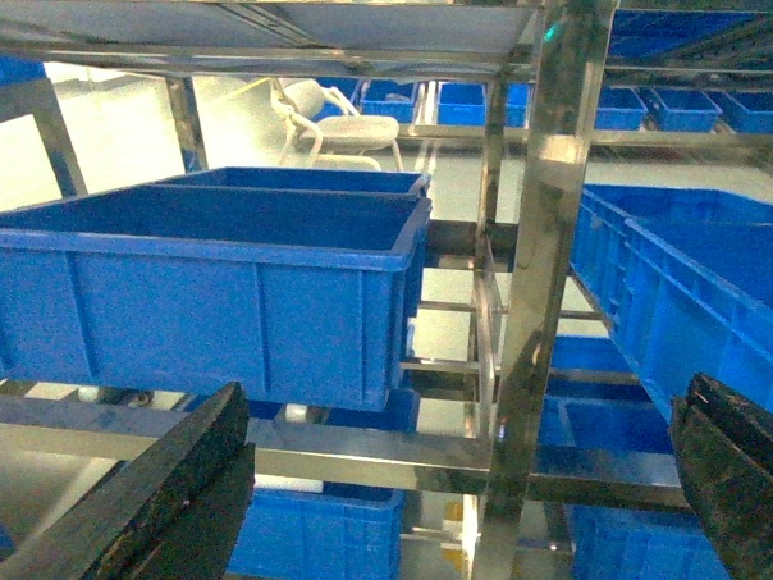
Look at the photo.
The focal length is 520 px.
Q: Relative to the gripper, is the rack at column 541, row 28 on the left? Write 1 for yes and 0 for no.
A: 0
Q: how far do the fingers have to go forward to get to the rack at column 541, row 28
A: Close to 25.9 cm.
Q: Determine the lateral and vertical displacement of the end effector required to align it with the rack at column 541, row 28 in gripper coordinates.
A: It's 6.3 cm to the right and 4.5 cm up.
